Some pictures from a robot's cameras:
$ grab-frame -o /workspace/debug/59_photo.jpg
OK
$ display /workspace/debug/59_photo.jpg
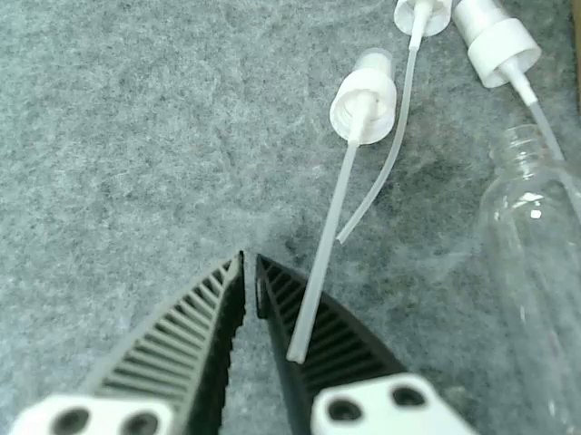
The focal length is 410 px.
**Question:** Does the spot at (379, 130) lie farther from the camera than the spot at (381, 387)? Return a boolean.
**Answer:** True

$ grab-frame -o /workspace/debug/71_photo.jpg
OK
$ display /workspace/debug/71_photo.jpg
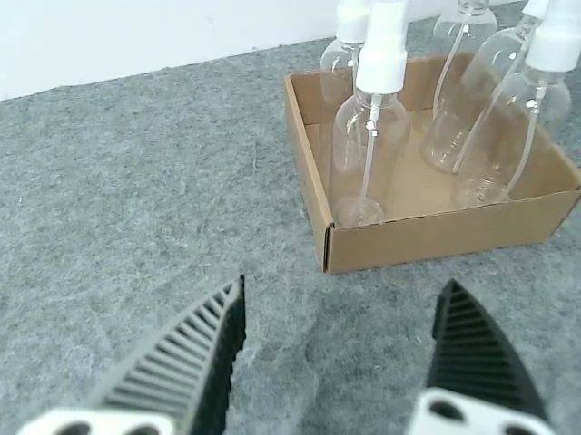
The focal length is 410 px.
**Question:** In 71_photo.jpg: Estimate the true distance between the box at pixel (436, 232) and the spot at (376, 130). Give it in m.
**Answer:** Roughly 0.067 meters.

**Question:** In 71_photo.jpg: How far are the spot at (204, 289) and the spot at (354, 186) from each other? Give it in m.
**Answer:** Looks like 0.109 meters.

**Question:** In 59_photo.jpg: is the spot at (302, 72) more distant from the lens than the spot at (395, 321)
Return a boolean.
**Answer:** True

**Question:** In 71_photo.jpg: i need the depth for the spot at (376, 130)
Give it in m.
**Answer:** Somewhere near 0.220 meters.

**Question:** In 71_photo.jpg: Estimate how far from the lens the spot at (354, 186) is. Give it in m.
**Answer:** It's roughly 0.249 meters from the lens.

